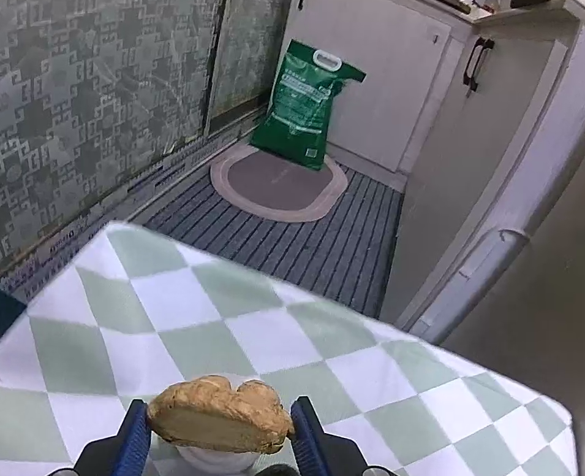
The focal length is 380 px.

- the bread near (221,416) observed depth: 9.7 centimetres
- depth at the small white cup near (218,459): 10.4 centimetres
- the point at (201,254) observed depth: 18.7 centimetres
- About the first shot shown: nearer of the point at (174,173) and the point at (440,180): the point at (440,180)
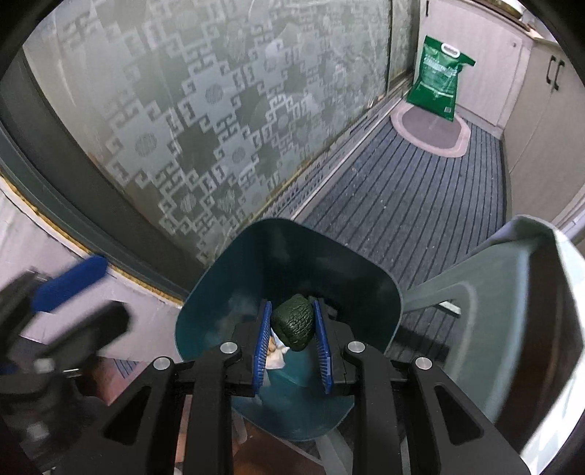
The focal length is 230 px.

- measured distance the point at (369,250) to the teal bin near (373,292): 29.8 centimetres
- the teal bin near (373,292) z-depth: 28.1 centimetres
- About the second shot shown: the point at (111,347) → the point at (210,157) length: 32.6 centimetres
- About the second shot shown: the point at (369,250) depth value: 56.0 centimetres
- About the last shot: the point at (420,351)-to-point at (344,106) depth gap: 8.9 centimetres
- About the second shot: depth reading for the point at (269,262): 37.4 centimetres
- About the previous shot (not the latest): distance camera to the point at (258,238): 95.1 centimetres
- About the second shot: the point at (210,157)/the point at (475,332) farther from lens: the point at (210,157)
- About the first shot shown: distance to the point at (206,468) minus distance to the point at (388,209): -117.5 centimetres
